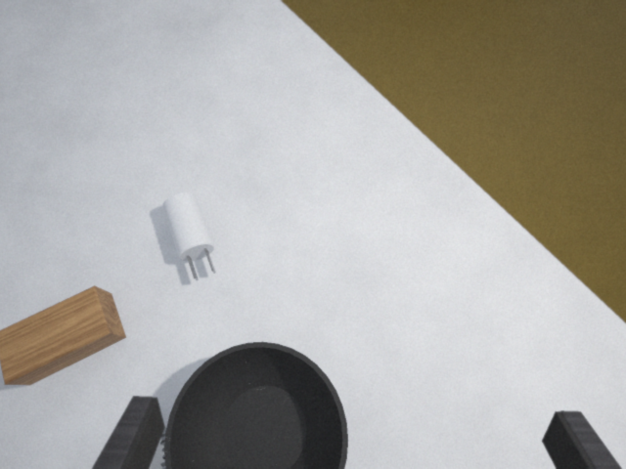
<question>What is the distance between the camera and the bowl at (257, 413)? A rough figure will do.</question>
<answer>24 centimetres.</answer>
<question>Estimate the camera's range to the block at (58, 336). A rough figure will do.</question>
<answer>24 centimetres.</answer>
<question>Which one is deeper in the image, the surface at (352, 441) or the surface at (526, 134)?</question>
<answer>The surface at (526, 134).</answer>
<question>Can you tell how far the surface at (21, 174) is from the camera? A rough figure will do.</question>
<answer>31 centimetres.</answer>
